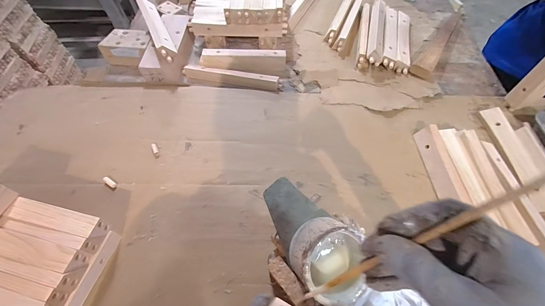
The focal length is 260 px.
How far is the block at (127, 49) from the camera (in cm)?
72.2
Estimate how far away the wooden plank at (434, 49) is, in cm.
76.3
